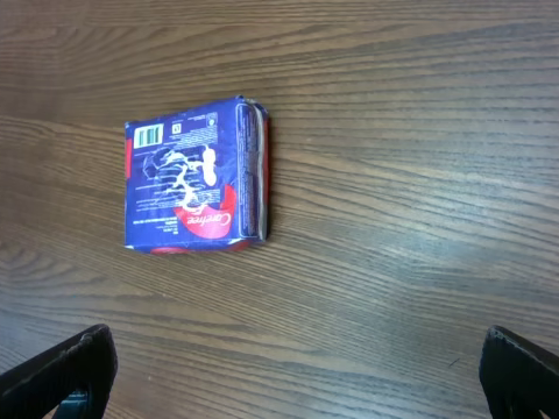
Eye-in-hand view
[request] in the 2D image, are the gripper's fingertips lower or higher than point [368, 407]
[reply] higher
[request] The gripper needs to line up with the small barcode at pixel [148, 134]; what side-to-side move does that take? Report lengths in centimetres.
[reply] left by 13.1
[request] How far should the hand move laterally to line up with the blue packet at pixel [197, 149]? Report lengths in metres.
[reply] left by 0.082
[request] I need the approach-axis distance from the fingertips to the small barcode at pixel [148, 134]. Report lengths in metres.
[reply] 0.255
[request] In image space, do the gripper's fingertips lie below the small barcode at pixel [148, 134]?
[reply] yes
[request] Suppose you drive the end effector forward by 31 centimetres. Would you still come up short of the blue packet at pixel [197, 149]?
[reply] no
